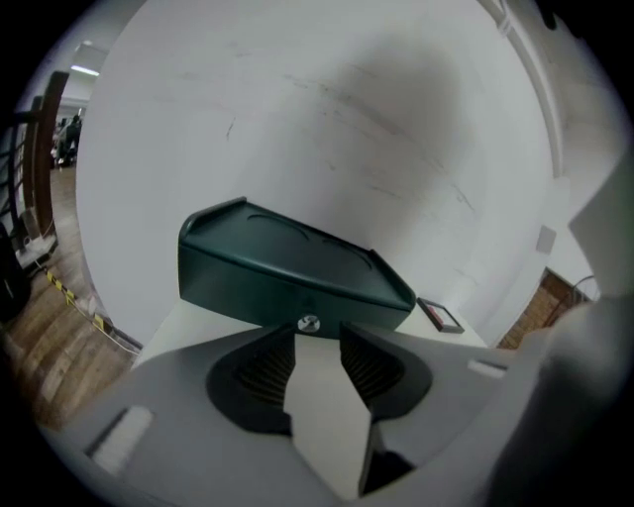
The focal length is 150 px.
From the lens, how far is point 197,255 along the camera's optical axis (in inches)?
3.59

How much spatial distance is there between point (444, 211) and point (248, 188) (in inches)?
14.68

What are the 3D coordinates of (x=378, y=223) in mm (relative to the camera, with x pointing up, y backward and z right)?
(52, -250, 105)

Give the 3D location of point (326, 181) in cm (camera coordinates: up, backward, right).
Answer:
(10.6, -20.9, 1.1)

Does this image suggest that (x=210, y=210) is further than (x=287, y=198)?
No

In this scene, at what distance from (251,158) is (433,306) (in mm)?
532

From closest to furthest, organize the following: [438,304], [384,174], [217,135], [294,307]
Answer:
[294,307] → [217,135] → [384,174] → [438,304]

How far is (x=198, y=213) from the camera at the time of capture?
9.8cm

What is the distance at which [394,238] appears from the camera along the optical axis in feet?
0.877

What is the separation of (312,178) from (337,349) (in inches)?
8.76

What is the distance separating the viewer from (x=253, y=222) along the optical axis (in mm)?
161

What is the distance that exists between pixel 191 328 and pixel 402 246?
0.338 m

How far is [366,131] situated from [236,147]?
189 millimetres

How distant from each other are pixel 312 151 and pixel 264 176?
7.8 cm

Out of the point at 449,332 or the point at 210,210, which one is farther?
the point at 449,332

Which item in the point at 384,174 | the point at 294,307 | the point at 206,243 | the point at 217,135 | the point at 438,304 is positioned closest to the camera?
the point at 206,243

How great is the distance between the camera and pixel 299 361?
116mm

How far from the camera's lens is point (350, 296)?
0.418ft

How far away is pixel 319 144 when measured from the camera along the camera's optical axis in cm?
18.3

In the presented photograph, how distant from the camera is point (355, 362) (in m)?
0.076

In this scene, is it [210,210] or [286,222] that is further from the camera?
[286,222]

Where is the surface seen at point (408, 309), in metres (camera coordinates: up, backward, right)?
(-0.065, -0.149, 0.102)

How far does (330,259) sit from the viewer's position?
0.167 meters
